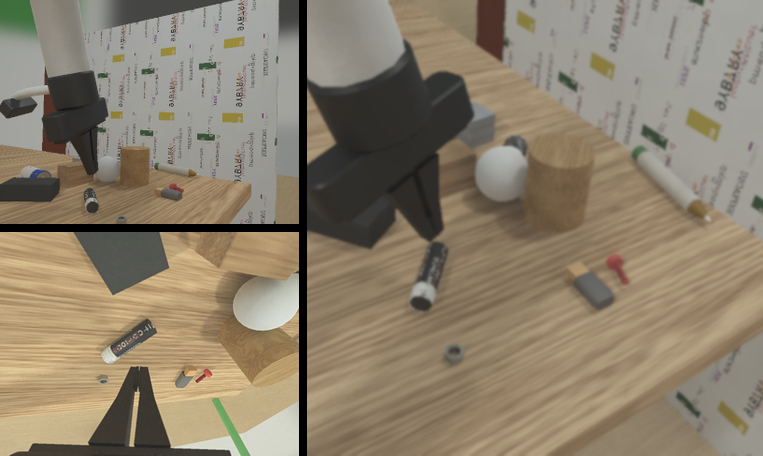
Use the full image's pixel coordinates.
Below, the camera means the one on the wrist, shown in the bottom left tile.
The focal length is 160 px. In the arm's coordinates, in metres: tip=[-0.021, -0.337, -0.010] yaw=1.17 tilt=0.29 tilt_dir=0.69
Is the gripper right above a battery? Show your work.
Battery: pixel (129, 341)
Where the gripper would land: (134, 346)
Gap right in the image ≈ -0.004 m
Gap up in the image ≈ 0.007 m
Image right, in the arm's axes = (cos(yaw), sin(yaw)) = (cos(1.17), sin(1.17)) = (0.390, 0.921)
Image up, in the arm's axes = (-sin(yaw), cos(yaw)) = (-0.921, 0.390)
Move = gap right × image right + gap up × image up = -0.004 × (0.390, 0.921) + 0.007 × (-0.921, 0.390) = (-0.008, -0.001) m
New position = tip + move = (-0.021, -0.337) + (-0.008, -0.001) = (-0.029, -0.338) m
Length of the move = √((-0.008)² + (-0.001)²) = 0.008 m
Lined up (within 0.02 m)? 0.008 < 0.02, so yes
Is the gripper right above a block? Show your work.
Block: pixel (252, 253)
Where the gripper would land: (134, 346)
Gap right in the image ≈ 0.081 m
Gap up in the image ≈ 0.092 m
Image right, in the arm's axes = (cos(yaw), sin(yaw)) = (cos(1.17), sin(1.17)) = (0.390, 0.921)
Image up, in the arm's axes = (-sin(yaw), cos(yaw)) = (-0.921, 0.390)
Move = gap right × image right + gap up × image up = 0.081 × (0.390, 0.921) + 0.092 × (-0.921, 0.390) = (-0.053, 0.110) m
New position = tip + move = (-0.021, -0.337) + (-0.053, 0.110) = (-0.074, -0.227) m
Length of the move = √((-0.053)² + 0.110²) = 0.122 m
Lined up (within 0.02 m)? 0.122 ≥ 0.02, so no
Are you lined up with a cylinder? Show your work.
Cylinder: pixel (260, 352)
Where the gripper would land: (134, 346)
Gap right in the image ≈ 0.121 m
Gap up in the image ≈ 0.004 m
Image right, in the arm's axes = (cos(yaw), sin(yaw)) = (cos(1.17), sin(1.17)) = (0.390, 0.921)
Image up, in the arm's axes = (-sin(yaw), cos(yaw)) = (-0.921, 0.390)
Move = gap right × image right + gap up × image up = 0.121 × (0.390, 0.921) + 0.004 × (-0.921, 0.390) = (0.044, 0.113) m
New position = tip + move = (-0.021, -0.337) + (0.044, 0.113) = (0.023, -0.224) m
Length of the move = √(0.044² + 0.113²) = 0.121 m
Lined up (within 0.02 m)? 0.121 ≥ 0.02, so no
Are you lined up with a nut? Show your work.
Nut: pixel (103, 380)
Where the gripper would land: (134, 346)
Gap right in the image ≈ -0.047 m
Gap up in the image ≈ -0.073 m
Image right, in the arm's axes = (cos(yaw), sin(yaw)) = (cos(1.17), sin(1.17)) = (0.390, 0.921)
Image up, in the arm's axes = (-sin(yaw), cos(yaw)) = (-0.921, 0.390)
Move = gap right × image right + gap up × image up = -0.047 × (0.390, 0.921) + (-0.073) × (-0.921, 0.390) = (0.049, -0.072) m
New position = tip + move = (-0.021, -0.337) + (0.049, -0.072) = (0.028, -0.409) m
Length of the move = √(0.049² + (-0.072)²) = 0.087 m
Lined up (within 0.02 m)? 0.087 ≥ 0.02, so no
